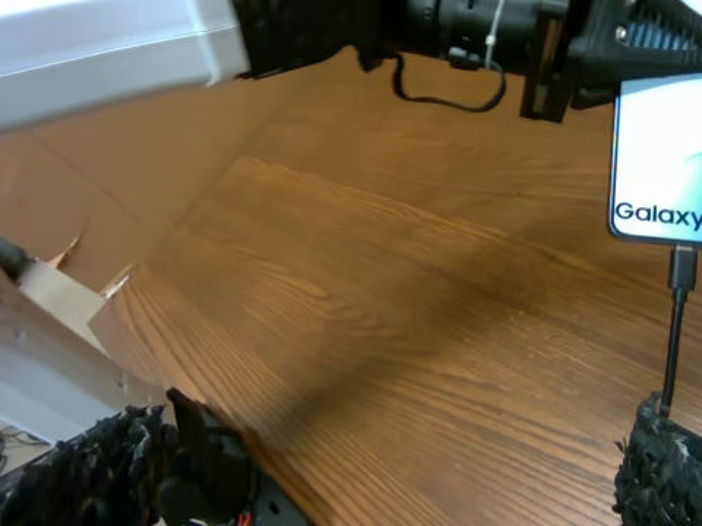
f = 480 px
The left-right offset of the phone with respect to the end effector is 14 cm to the right.
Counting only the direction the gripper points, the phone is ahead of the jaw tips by 17 cm.
